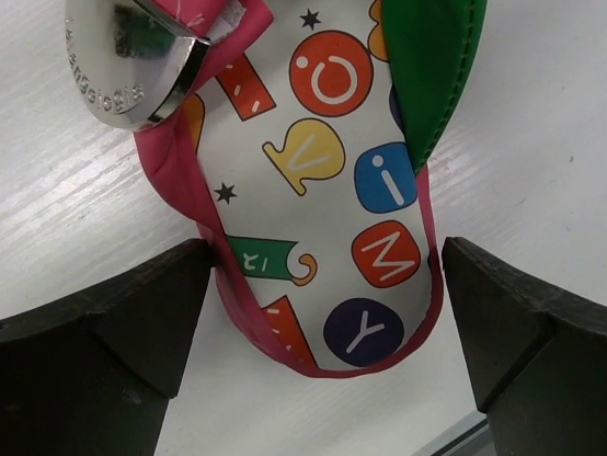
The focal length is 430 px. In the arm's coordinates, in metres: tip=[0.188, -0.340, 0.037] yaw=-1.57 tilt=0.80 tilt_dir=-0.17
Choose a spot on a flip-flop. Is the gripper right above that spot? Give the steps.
Flip-flop: pixel (294, 155)
Going straight down, the gripper lands at: (325, 245)
Offset right in the picture ~ -0.011 m
Offset up in the picture ~ 0.032 m
Picture right, in the arm's axes = (cos(yaw), sin(yaw)) = (cos(-1.57), sin(-1.57)) = (0.001, -1.000)
Picture up, in the arm's axes = (-sin(yaw), cos(yaw)) = (1.000, 0.001)
Move = offset right * picture right + offset up * picture up = -0.011 * (0.001, -1.000) + 0.032 * (1.000, 0.001) = (0.032, 0.011) m
New position = tip + move = (0.188, -0.340) + (0.032, 0.011) = (0.220, -0.329) m
Length of the move = sqrt(0.032**2 + 0.011**2) = 0.034 m
Lined up (within 0.02 m)? 0.034 >= 0.02, so no
